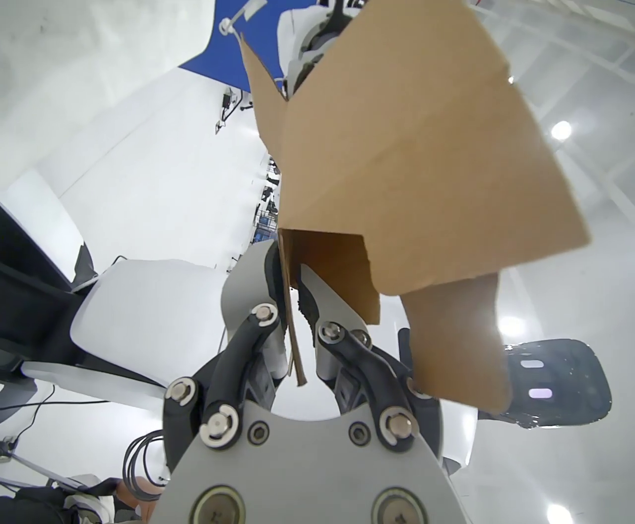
(1) So how far away from us is the spot at pixel (378, 392) in this picture?
Solution: about 0.07m
(2) Tell me the distance from the viewpoint to the spot at pixel (553, 320).
Solution: about 3.42m
(3) what is distance of the spot at pixel (390, 476) to the camera
Solution: about 0.05m
